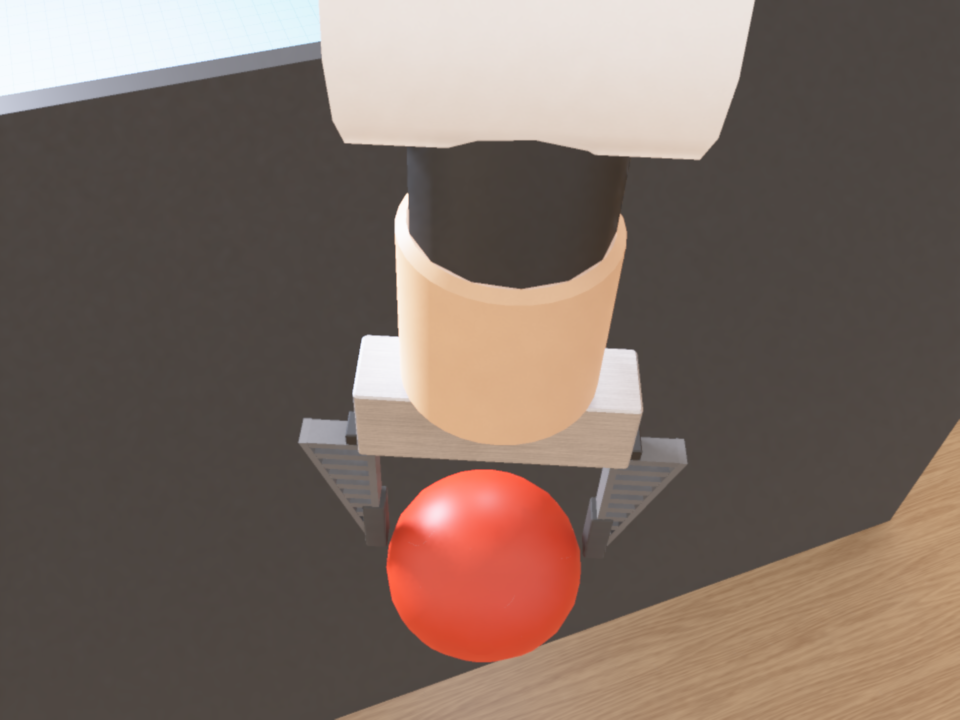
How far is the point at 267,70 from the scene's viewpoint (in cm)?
57.8

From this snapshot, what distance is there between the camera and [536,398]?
0.275 metres

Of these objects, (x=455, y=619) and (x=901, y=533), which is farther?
(x=901, y=533)

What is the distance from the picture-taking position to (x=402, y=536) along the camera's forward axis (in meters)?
0.379

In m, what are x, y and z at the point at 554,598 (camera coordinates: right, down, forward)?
(0.030, 0.095, 0.369)

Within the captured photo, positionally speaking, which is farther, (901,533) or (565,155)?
(901,533)

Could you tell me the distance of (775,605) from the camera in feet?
4.932

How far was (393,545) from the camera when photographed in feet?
1.265

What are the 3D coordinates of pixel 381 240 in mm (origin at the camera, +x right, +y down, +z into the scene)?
(-76, -92, 715)

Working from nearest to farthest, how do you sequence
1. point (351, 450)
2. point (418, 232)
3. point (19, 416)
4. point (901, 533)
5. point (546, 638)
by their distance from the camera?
point (418, 232) → point (351, 450) → point (546, 638) → point (19, 416) → point (901, 533)

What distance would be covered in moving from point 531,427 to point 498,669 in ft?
4.015

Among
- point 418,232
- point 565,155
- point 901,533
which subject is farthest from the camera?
point 901,533

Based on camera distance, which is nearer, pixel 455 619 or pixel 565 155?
pixel 565 155

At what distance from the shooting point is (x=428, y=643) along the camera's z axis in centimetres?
38.3

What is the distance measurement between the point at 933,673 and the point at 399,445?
140.5 centimetres

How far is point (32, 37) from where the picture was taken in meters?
0.895

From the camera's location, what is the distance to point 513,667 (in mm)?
1425

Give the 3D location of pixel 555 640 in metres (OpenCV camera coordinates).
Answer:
(0.118, 0.439, 1.455)

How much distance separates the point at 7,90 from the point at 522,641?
73.3 centimetres

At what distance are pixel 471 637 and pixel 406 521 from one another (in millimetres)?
53

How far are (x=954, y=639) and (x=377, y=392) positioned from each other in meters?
1.471

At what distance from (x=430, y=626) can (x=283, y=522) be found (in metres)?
0.607

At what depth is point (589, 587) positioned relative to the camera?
1351 mm
